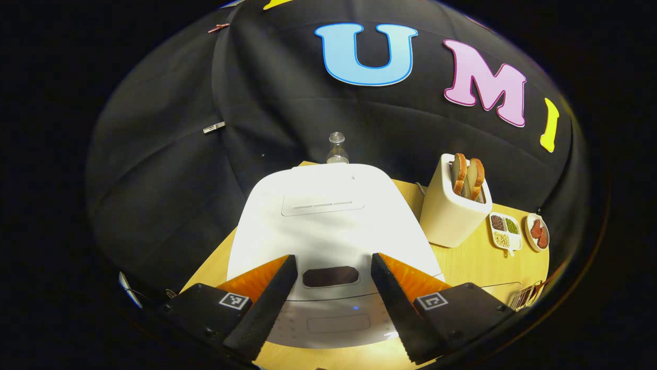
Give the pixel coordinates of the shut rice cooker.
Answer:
(331,217)

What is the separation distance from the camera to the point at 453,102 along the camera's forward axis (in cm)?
32.6

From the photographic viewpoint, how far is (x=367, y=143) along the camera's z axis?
0.520 m

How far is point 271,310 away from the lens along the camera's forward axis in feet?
0.240

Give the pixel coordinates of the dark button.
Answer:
(331, 276)

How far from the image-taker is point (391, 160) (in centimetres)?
53.2

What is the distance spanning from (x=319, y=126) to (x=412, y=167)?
348 millimetres

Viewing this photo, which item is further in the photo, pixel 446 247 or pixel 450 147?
pixel 450 147

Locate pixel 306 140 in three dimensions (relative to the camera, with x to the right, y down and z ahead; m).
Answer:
(-0.080, -0.180, 0.583)

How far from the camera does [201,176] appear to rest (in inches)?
23.14

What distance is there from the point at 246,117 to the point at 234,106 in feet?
0.290

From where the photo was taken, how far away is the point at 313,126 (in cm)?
53.6

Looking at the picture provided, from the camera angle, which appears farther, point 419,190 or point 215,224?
point 215,224

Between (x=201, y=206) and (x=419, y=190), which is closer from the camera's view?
(x=419, y=190)

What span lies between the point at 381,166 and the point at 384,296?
1.686 ft

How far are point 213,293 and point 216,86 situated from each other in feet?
2.625

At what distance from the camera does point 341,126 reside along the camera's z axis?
0.511 m

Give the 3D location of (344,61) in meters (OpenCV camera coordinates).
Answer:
(0.045, -0.414, 0.368)

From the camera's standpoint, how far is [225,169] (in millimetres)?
690
